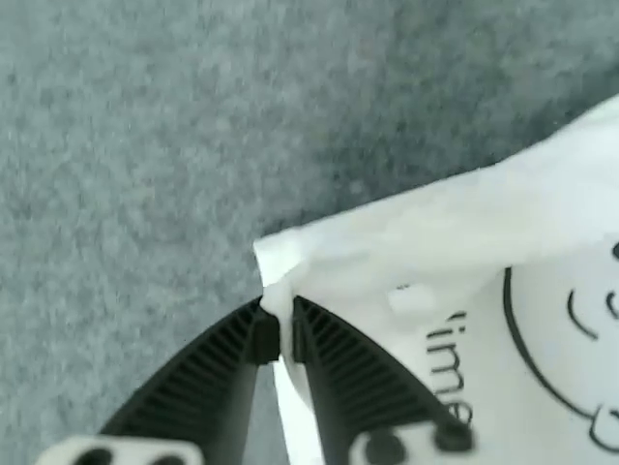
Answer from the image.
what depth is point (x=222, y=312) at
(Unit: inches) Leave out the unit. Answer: 7.9
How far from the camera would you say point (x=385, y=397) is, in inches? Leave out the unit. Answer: 3.5
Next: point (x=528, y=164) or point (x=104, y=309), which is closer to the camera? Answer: point (x=528, y=164)
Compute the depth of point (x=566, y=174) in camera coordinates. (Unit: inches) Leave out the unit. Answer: 6.4
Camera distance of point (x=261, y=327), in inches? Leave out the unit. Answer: 4.6
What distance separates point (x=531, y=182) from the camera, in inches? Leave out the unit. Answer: 6.5
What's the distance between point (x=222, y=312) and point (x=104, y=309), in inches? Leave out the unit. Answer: 2.2
